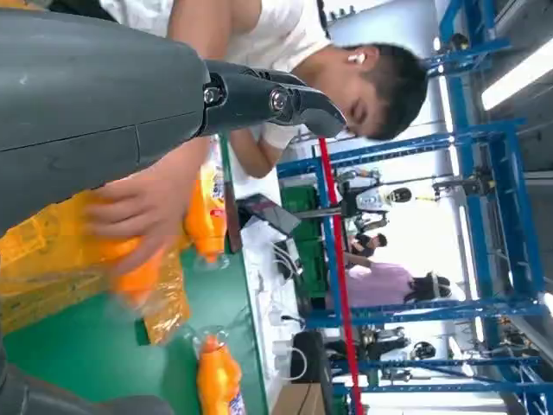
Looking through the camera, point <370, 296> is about 2.41 m away.
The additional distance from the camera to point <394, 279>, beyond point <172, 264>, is 1.83 m.
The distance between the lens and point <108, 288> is 0.43 m.
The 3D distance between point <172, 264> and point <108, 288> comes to 0.14 m.
